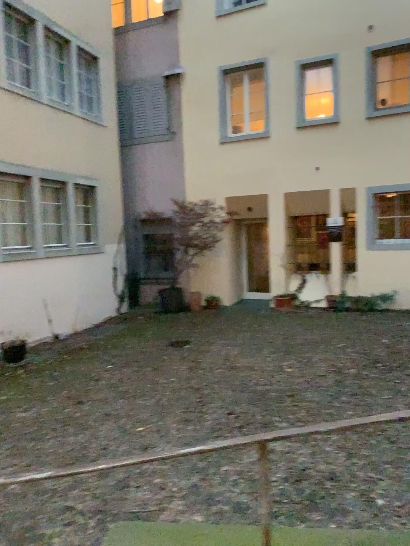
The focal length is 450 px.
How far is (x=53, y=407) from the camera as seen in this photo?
470 centimetres

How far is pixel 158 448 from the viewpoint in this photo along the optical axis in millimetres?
3752

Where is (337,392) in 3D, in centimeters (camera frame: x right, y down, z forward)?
(140, 131, 474)

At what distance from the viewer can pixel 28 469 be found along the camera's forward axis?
11.4 ft

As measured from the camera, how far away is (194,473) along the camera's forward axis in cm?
334

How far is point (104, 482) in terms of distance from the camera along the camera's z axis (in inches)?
130

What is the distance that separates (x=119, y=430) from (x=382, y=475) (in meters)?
2.25

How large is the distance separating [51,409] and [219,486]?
230cm

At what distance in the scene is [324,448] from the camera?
351cm

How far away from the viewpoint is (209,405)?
4.64 m

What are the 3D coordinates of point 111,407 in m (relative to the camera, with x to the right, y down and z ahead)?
(-0.96, 1.45, 4.68)

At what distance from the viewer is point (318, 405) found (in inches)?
174

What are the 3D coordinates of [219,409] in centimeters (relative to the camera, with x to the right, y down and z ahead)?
(16, 143, 452)

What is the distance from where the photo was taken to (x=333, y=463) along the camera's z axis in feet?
10.7
